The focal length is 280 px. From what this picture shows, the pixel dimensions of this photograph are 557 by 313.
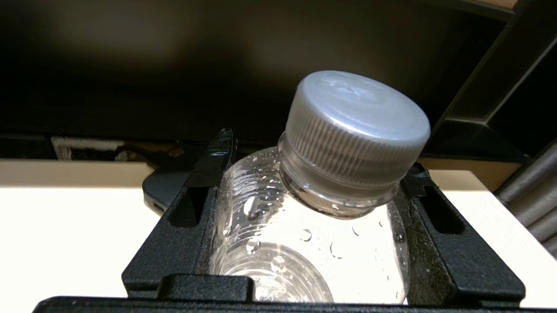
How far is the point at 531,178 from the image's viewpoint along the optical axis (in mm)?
652

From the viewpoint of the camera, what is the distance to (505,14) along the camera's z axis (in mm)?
391

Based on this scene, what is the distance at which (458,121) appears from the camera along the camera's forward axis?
28.64 inches

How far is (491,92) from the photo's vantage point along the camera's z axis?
0.688 metres

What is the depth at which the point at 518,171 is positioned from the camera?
2.209 feet

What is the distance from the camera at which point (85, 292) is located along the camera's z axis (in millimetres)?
187

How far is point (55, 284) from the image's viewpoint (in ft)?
0.610
